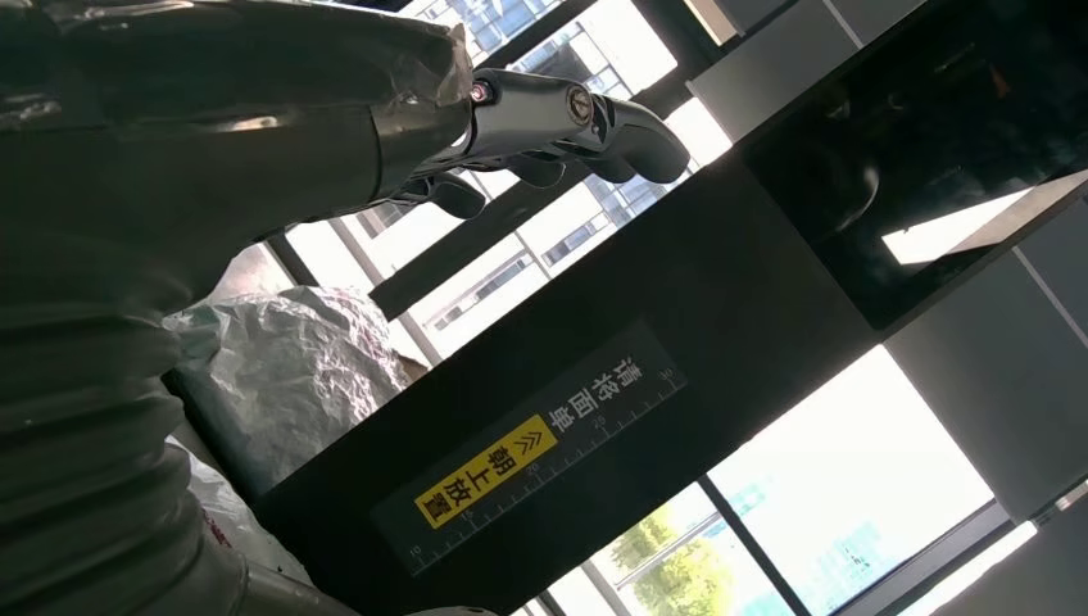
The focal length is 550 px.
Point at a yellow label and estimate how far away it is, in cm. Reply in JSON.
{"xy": [518, 448], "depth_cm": 28.7}
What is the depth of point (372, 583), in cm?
28.9
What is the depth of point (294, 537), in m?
0.294
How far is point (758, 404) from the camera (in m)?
0.279
